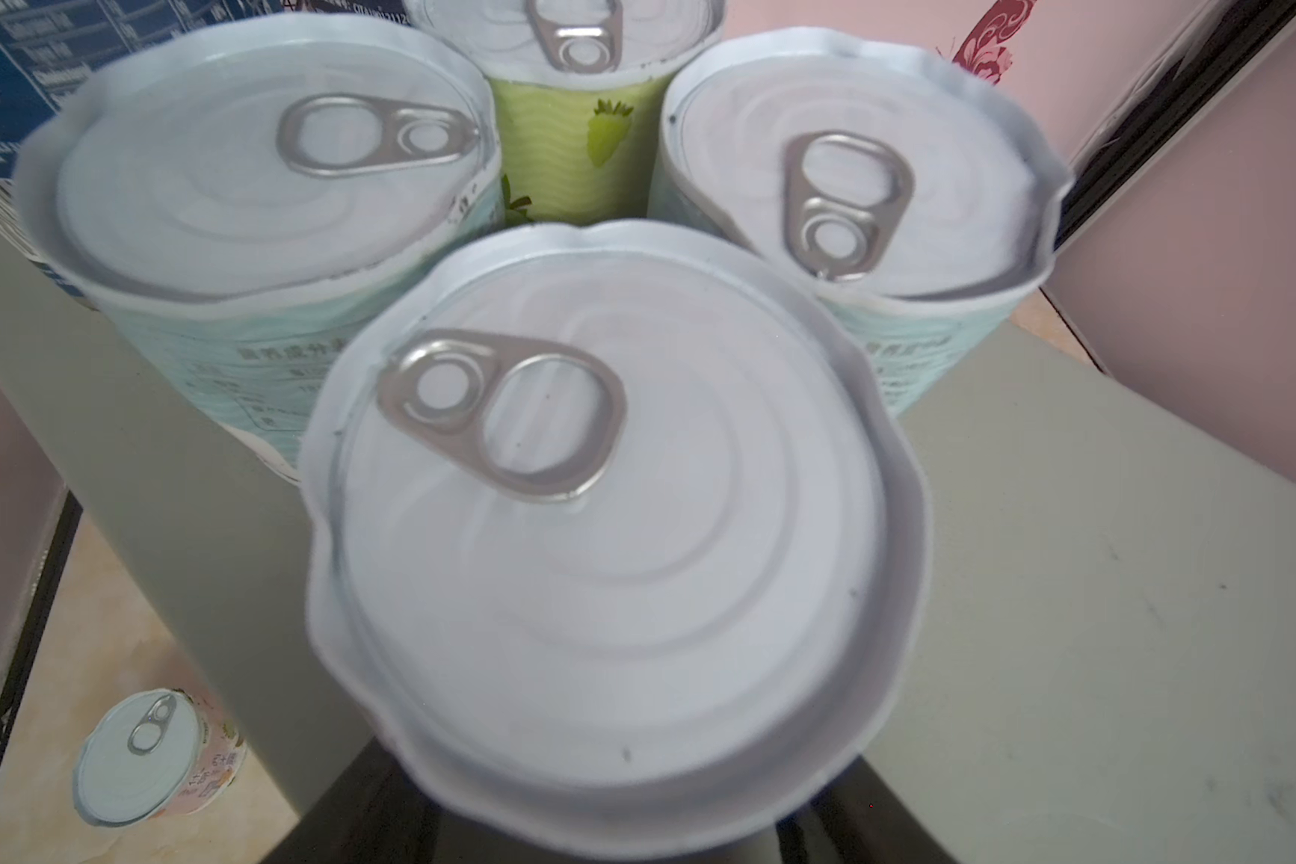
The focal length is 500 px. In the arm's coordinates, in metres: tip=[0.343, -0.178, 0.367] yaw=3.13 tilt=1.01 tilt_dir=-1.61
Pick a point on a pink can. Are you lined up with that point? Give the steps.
Pink can: at (162, 755)
Spot straight below the gripper: (596, 718)
Error right in the picture ≈ -0.277 m
Error up in the picture ≈ -0.004 m
Picture right, in the arm's axes = (cos(yaw), sin(yaw)) = (cos(3.13), sin(3.13)) = (-1.000, 0.012)
Picture up, in the arm's axes = (-sin(yaw), cos(yaw)) = (-0.012, -1.000)
Move = error right × picture right + error up × picture up = -0.277 × (-1.000, 0.012) + (-0.004) × (-0.012, -1.000) = (0.277, 0.001) m
Goal = tip + move = (0.343, -0.178) + (0.277, 0.001) = (0.620, -0.177) m
Length of the move = √(0.277² + 0.001²) = 0.277 m
Lined up (within 0.02 m)? 0.277 ≥ 0.02, so no
